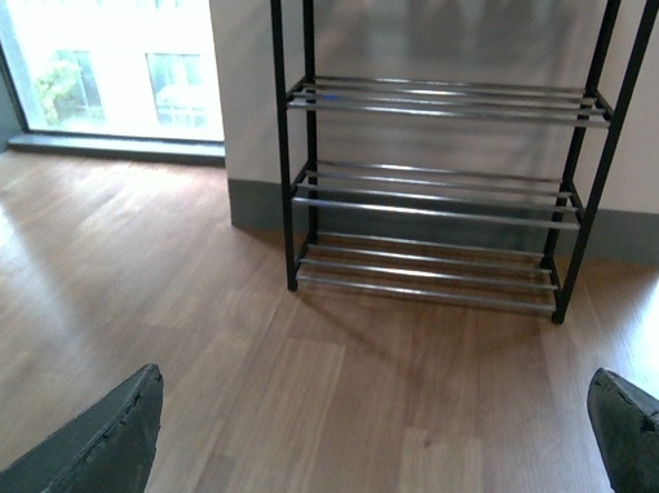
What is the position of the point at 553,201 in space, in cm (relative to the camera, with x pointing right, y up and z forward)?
(46.9, 9.3, 107.3)

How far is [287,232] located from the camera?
0.98 meters

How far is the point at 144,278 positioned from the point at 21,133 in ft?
3.31

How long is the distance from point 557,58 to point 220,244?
764 mm

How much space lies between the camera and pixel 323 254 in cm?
112.1

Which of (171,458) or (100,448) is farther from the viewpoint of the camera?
(171,458)

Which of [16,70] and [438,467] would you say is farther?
[16,70]

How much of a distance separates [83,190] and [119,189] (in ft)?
0.32

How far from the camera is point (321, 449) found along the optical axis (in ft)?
2.25

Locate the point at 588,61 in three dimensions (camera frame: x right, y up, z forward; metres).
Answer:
(0.455, 0.325, 0.906)

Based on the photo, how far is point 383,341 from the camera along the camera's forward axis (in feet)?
2.85

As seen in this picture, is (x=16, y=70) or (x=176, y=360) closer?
(x=176, y=360)

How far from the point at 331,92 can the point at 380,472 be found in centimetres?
66.7

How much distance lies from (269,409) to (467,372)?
31.4cm

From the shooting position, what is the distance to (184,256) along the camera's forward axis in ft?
3.66

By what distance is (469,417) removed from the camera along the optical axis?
727 millimetres

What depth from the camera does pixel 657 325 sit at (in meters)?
0.89

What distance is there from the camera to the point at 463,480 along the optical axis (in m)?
0.64

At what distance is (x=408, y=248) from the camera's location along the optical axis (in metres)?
1.17

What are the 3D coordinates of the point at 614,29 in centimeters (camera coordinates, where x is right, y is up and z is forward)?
(48.3, 36.9, 87.5)

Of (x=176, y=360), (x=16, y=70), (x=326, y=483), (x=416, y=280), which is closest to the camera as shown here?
(x=326, y=483)

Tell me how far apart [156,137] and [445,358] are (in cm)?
125.5

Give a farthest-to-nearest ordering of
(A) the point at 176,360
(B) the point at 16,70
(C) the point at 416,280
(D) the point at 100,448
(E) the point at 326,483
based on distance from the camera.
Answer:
1. (B) the point at 16,70
2. (C) the point at 416,280
3. (A) the point at 176,360
4. (E) the point at 326,483
5. (D) the point at 100,448
